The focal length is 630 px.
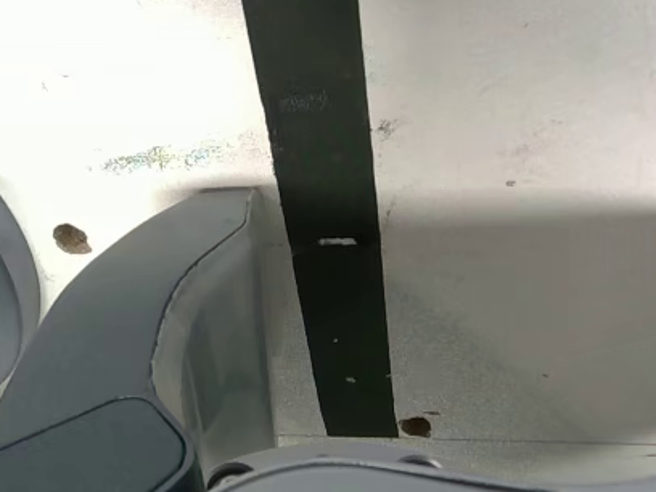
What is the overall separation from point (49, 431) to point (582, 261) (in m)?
0.110

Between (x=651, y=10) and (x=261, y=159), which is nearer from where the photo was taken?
(x=651, y=10)

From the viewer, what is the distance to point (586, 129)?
0.392 feet

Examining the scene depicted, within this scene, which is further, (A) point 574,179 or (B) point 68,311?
(A) point 574,179

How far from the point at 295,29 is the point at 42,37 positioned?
0.158 feet

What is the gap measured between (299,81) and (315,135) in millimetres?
11

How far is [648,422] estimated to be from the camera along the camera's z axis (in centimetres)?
16.5

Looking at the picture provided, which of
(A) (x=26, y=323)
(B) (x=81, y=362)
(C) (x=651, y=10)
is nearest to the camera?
(B) (x=81, y=362)

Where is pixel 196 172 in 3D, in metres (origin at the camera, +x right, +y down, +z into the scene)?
(-0.028, -0.015, 0.130)

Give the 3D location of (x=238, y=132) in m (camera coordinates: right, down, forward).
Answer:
(-0.018, -0.022, 0.124)

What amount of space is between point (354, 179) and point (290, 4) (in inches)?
1.44

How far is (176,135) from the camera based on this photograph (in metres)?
0.125

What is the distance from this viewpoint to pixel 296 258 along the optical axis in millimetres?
141

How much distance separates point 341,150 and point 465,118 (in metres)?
0.024

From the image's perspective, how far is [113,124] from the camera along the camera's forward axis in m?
0.124

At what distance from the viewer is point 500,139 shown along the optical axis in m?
0.121

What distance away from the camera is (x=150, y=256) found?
9.8 cm

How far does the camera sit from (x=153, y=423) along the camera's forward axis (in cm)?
6.9

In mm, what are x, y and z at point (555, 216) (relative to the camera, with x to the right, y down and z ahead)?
(45, -6, 131)

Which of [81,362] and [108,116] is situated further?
[108,116]

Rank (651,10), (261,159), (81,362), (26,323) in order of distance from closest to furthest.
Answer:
(81,362) → (651,10) → (261,159) → (26,323)

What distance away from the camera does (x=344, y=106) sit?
0.391 ft

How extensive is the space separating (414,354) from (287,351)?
3.1cm
